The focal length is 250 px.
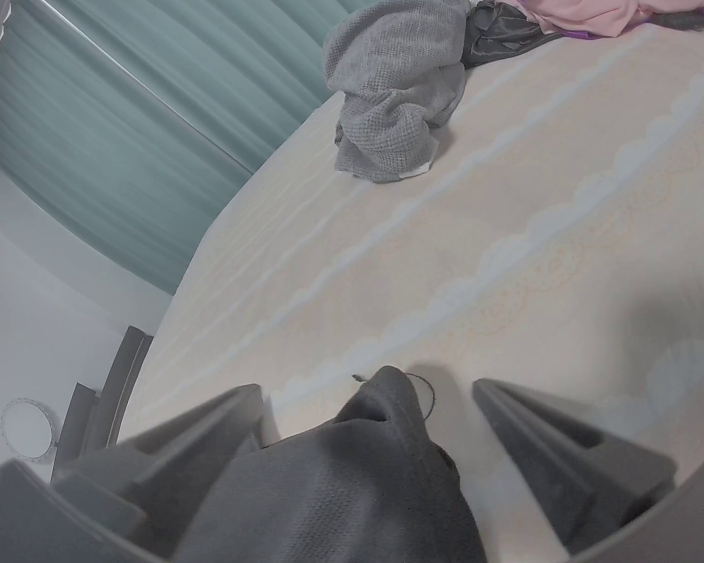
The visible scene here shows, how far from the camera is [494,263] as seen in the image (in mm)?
105

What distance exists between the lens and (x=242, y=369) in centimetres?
21.8

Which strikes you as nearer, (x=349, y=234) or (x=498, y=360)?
(x=498, y=360)

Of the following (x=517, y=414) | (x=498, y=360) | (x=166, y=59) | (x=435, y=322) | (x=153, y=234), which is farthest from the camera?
(x=153, y=234)

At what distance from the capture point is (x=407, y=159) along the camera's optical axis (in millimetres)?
167

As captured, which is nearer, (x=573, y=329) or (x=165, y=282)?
(x=573, y=329)

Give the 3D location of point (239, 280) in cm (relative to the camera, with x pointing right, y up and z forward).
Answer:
(-16.2, -0.1, 35.5)

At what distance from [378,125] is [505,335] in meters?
0.155

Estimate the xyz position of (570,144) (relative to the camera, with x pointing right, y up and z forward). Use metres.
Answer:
(0.116, 0.071, 0.097)

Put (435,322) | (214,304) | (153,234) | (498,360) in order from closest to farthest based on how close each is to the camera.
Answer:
(498,360), (435,322), (214,304), (153,234)

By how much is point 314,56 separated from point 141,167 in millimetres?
1285

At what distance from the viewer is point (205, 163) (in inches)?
52.37

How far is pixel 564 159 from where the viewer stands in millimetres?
97

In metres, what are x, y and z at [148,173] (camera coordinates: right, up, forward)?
(-1.348, 0.677, 1.318)

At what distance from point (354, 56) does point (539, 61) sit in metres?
0.169

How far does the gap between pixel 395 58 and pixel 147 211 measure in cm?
206.6

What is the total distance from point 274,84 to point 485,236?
4.682ft

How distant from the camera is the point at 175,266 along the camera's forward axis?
1.945 m

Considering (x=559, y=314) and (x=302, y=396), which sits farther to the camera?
(x=302, y=396)

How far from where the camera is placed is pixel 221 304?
36.7 cm

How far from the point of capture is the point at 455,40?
0.183 m

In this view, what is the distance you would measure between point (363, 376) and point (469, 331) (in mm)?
57

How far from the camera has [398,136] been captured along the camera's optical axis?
0.154 metres
